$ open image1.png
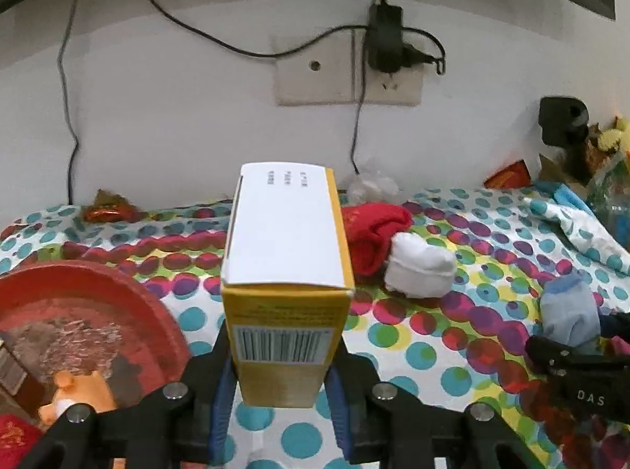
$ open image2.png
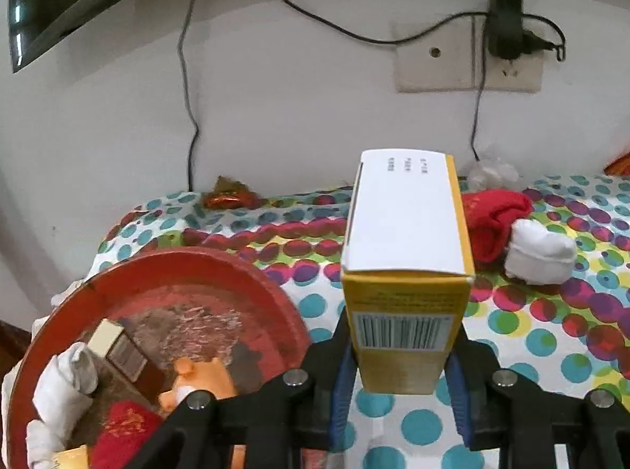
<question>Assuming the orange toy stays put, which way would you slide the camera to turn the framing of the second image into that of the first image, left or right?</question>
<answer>right</answer>
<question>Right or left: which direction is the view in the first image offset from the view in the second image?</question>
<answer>right</answer>
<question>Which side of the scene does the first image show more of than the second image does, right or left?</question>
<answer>right</answer>
